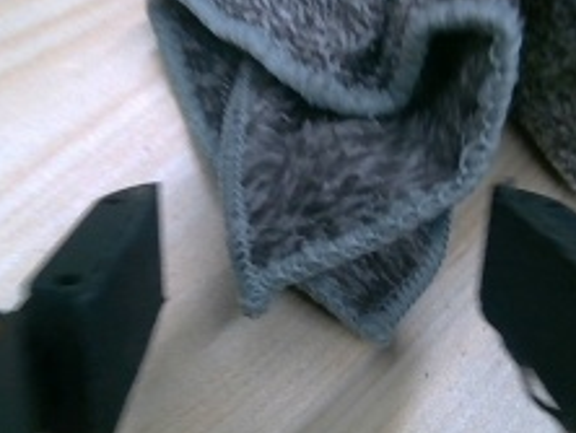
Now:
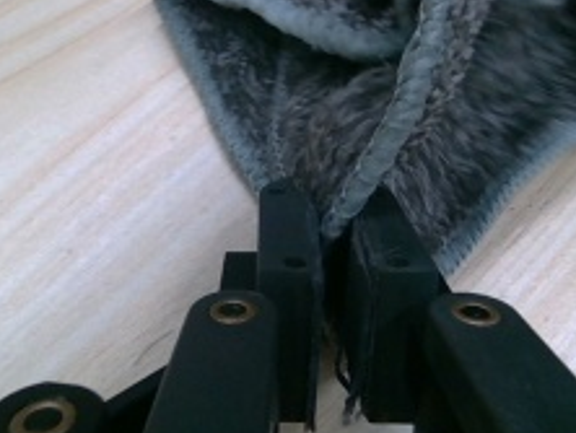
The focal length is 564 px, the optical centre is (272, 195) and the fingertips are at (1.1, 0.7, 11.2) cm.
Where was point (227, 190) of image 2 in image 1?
[197, 200]
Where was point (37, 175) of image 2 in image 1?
[15, 177]
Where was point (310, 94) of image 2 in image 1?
[281, 121]
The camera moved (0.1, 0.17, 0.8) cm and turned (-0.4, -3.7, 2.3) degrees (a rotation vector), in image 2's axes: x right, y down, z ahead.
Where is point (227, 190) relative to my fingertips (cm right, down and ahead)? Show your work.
Match in image 1: (197, 200)
Lens distortion: small
Without the rotation = (197, 200) rotated by (0.4, 3.7, -2.3) degrees = (234, 198)
Shift in y = 198 - 190 = 8 px, too small to triangulate
Estimated depth ~ 11.7 cm
Right of the camera = (x - centre x) * depth / focal length = (227 - 272) * 11.7 / 564 = -0.9 cm
Down from the camera = (y - centre y) * depth / focal length = (190 - 195) * 11.7 / 564 = -0.1 cm
From the fingertips = (right, down, depth) - fingertips = (-0.9, -0.1, 11.7) - (1.1, 0.7, 11.2) = (-2.0, -0.8, 0.5) cm
Would closing now pinch that exact spot? maybe
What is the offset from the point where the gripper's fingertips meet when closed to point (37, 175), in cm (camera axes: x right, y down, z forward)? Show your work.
Match in image 1: (15, 177)
Lens distortion: small
Without the rotation = (15, 177) rotated by (0.4, 3.7, -2.3) degrees = (57, 183)
Shift in x = 57 - 37 = 20 px
Pixels from centre = 57 - 272 = -215 px
Depth = (focal length * move right - pixels from centre * move ahead) / shift = (564 * 0.1 - (-215) * 0.8) / 20 = (56.4 - (-172)) / 20 = 228.4 / 20 = 11.4 cm
Right of the camera = (x - centre x) * depth / focal length = (37 - 272) * 11.4 / 564 = -4.8 cm
Down from the camera = (y - centre y) * depth / focal length = (175 - 195) * 11.4 / 564 = -0.4 cm
From the fingertips = (right, down, depth) - fingertips = (-4.8, -0.4, 11.4) - (1.1, 0.7, 11.2) = (-5.9, -1.1, 0.2) cm
Would closing now pinch that exact spot? no
